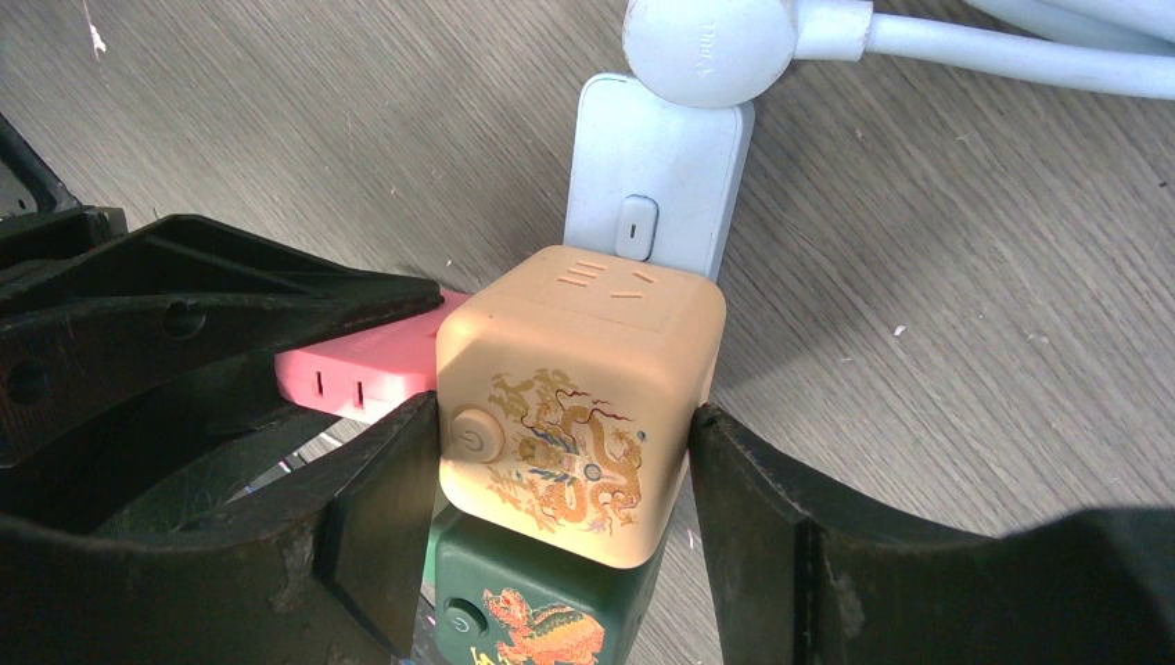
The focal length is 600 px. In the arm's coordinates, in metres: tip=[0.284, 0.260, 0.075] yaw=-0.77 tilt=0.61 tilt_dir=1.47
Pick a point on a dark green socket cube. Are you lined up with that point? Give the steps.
Dark green socket cube: at (536, 606)
Spot straight below the gripper: (568, 412)
Error right in the picture ≈ -0.001 m
Error up in the picture ≈ -0.050 m
Picture right, in the arm's axes = (cos(yaw), sin(yaw)) = (cos(-0.77), sin(-0.77)) = (0.718, -0.696)
Picture up, in the arm's axes = (-sin(yaw), cos(yaw)) = (0.696, 0.718)
Move = error right * picture right + error up * picture up = -0.001 * (0.718, -0.696) + (-0.050) * (0.696, 0.718) = (-0.036, -0.035) m
Goal = tip + move = (0.284, 0.260) + (-0.036, -0.035) = (0.248, 0.225) m
Length of the move = sqrt((-0.036)^2 + (-0.035)^2) = 0.050 m
Lined up (within 0.02 m)? 0.050 >= 0.02, so no
